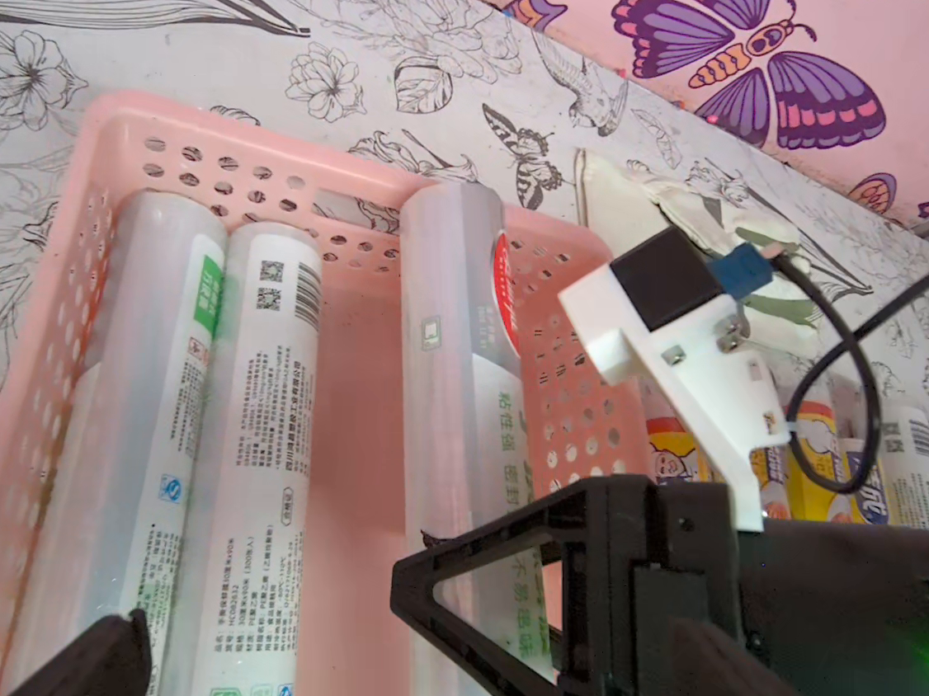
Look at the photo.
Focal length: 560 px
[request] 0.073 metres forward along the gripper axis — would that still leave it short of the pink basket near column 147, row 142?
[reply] Yes
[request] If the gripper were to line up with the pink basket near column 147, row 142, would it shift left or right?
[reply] Left
